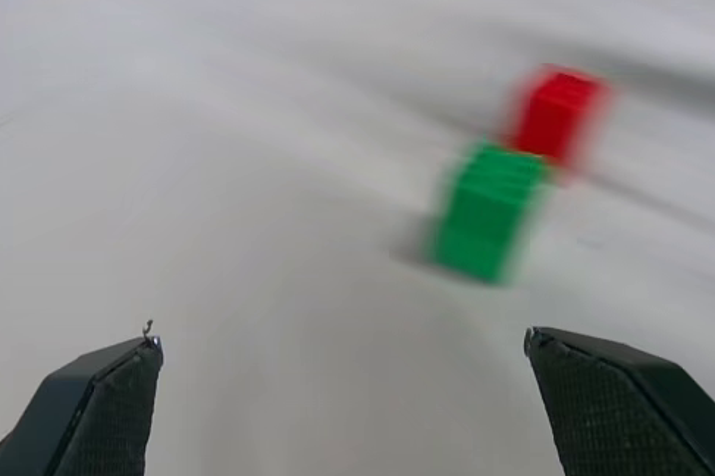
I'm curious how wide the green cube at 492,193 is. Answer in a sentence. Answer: I'd put it at 0.029 m.
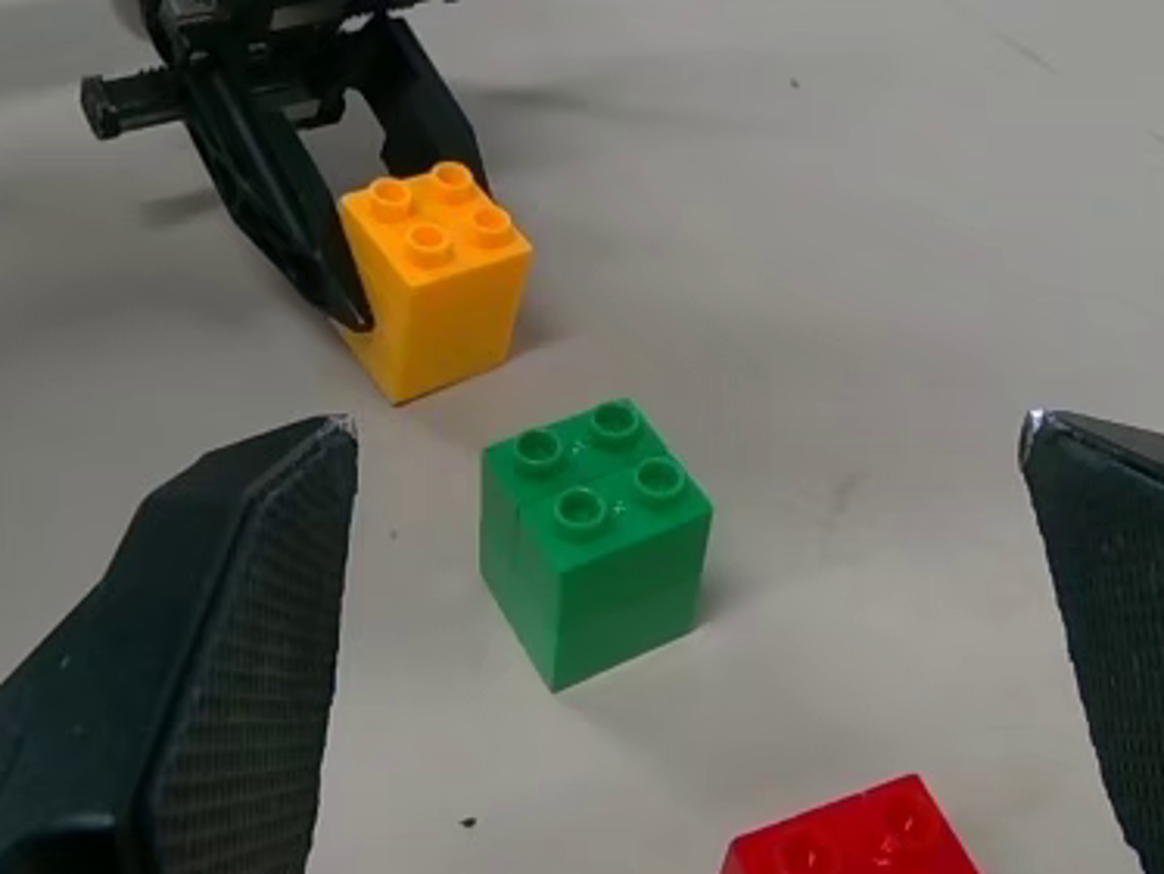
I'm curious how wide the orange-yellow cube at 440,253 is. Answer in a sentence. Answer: I'd put it at 0.036 m.
